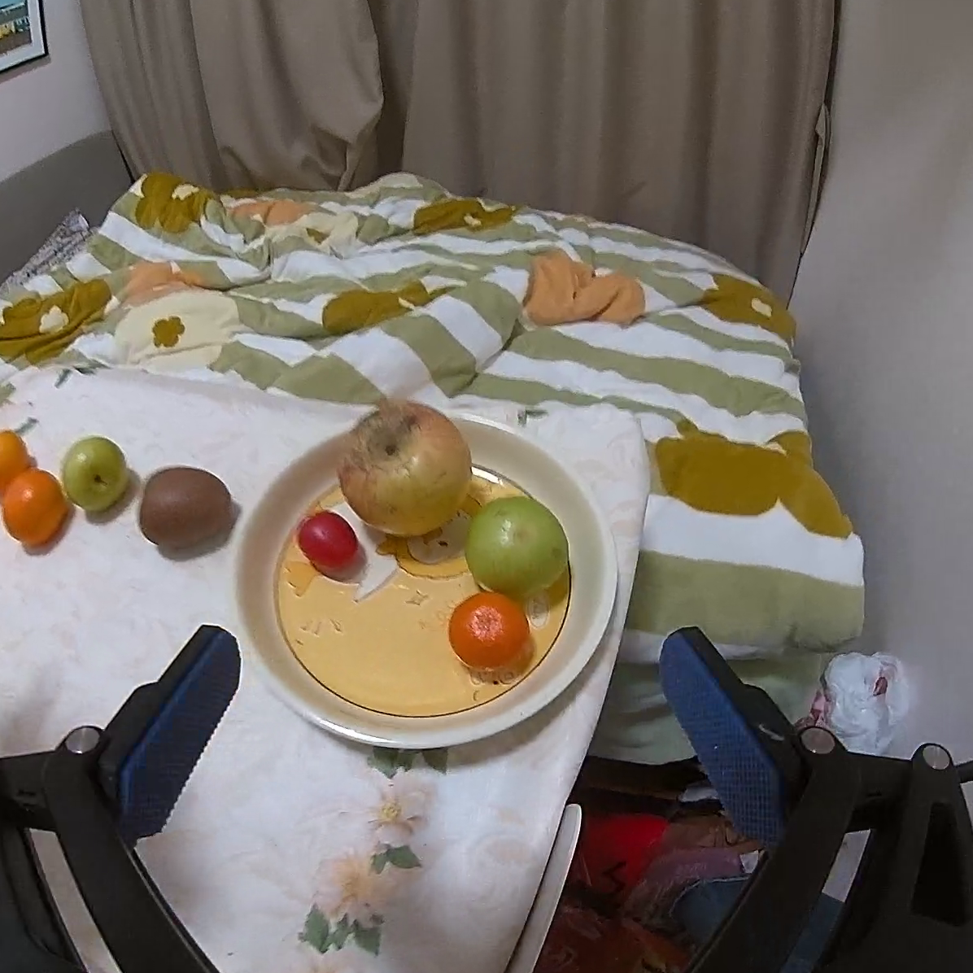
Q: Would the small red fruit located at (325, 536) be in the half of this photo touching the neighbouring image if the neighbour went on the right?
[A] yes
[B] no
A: [B]
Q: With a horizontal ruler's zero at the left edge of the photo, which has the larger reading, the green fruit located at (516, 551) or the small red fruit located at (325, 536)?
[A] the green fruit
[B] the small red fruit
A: [A]
